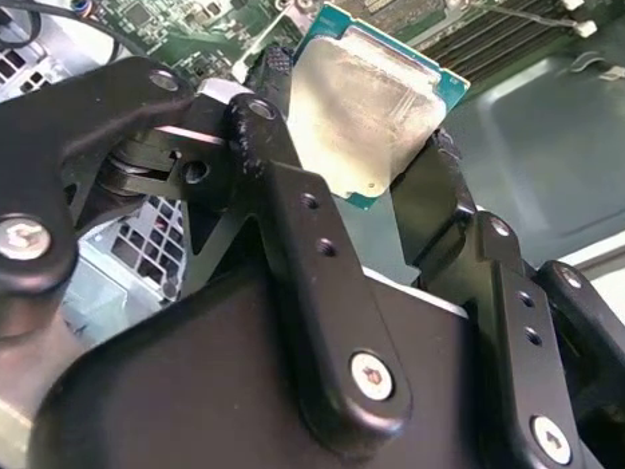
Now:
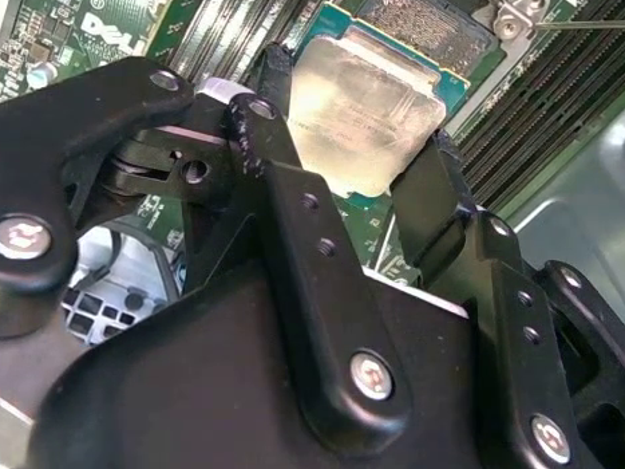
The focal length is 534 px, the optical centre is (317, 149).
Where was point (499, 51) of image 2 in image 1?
[442, 12]
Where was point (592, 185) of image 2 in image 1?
[466, 122]
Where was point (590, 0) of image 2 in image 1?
[506, 1]
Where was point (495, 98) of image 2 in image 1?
[428, 44]
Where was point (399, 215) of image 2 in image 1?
on the gripper
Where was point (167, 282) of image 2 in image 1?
hidden
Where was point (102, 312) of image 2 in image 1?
hidden
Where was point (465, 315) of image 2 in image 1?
on the gripper
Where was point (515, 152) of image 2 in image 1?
hidden
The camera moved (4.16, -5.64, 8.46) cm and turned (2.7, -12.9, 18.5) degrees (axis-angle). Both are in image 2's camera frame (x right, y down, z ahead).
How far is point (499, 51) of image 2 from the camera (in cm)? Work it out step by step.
Match in image 1: (442, 12)
Lens distortion: small
With the camera's turn undone = (442, 12) rotated by (-2.7, 12.9, -18.5) degrees = (522, -25)
Disparity in y = -25 - 51 = -76 px
Pixels from centre = -25 - 149 = -174 px
Depth = (focal length * move down - pixels from centre * move ahead) / disparity = (534 * (-5.64) - (-174) * 8.46) / (-76) = (-3011.76 - (-1472.04)) / (-76) = -1539.72 / (-76) = 20.3 cm
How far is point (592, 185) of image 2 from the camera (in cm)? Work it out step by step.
Match in image 1: (466, 122)
Lens distortion: small
With the camera's turn undone = (466, 122) rotated by (-2.7, 12.9, -18.5) degrees = (589, 75)
Disparity in y = 75 - 185 = -110 px
Pixels from centre = 75 - 149 = -74 px
Depth = (focal length * move down - pixels from centre * move ahead) / disparity = (534 * (-5.64) - (-74) * 8.46) / (-110) = (-3011.76 - (-626.04)) / (-110) = -2385.72 / (-110) = 21.7 cm
